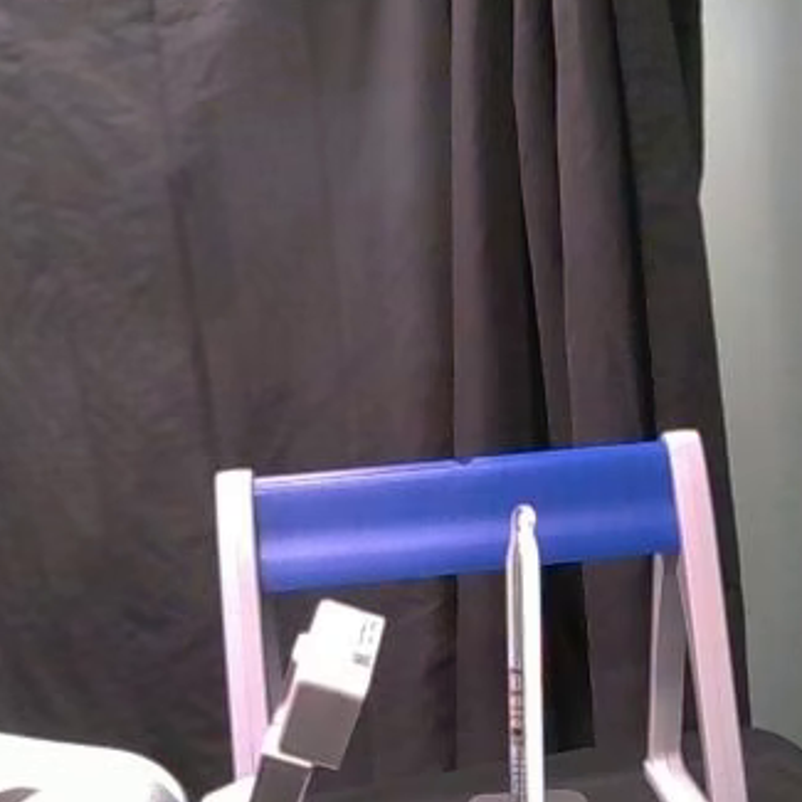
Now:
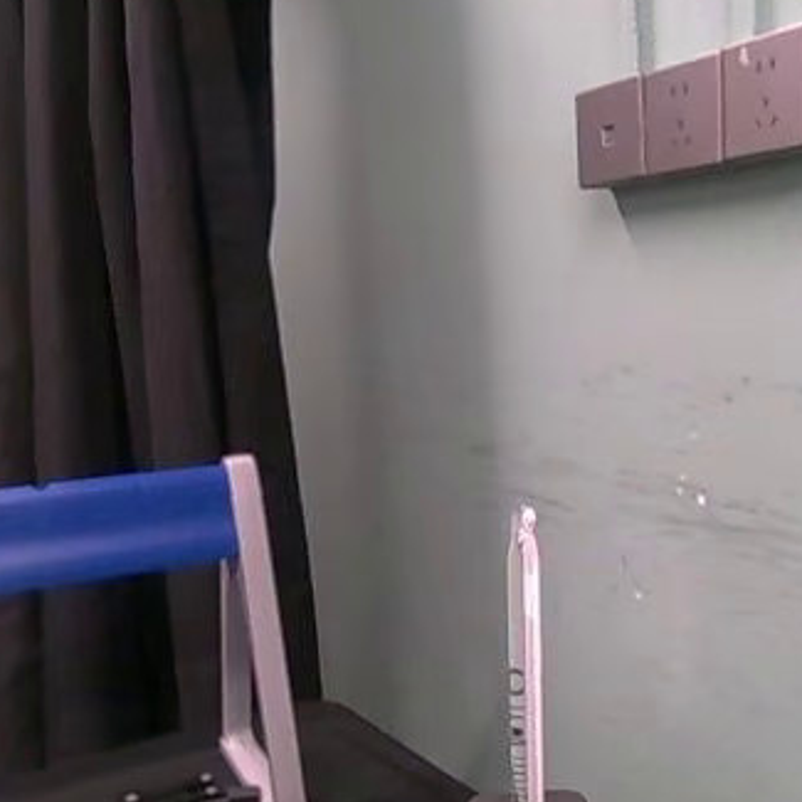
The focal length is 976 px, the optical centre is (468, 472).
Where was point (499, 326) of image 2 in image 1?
out of view
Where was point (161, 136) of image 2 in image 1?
[588, 98]
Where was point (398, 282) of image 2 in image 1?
out of view
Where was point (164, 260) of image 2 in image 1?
[588, 231]
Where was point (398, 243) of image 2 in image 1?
out of view
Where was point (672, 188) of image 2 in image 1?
out of view
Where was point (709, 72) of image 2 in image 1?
out of view
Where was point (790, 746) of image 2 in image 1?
out of view
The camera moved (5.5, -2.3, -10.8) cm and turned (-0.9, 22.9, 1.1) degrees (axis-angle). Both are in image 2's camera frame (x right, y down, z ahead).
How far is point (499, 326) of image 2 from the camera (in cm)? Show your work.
In image 1: out of view, so can't triangulate
Estimated depth ≈ 110.7 cm
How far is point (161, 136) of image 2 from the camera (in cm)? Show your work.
In image 1: (588, 98)
Lens distortion: small
Corrected for the turn = (588, 98) rotated by (0.9, -22.9, -1.1) degrees = (182, 69)
Disparity in y = 69 - 136 = -67 px
Pixels from centre = 69 - 472 = -403 px
Depth = (focal length * move down - pixels from centre * move ahead) / disparity = (976 * (-2.3) - (-403) * (-10.8)) / (-67) = (-2244.8 - 4352.4) / (-67) = -6597.2 / (-67) = 98.5 cm
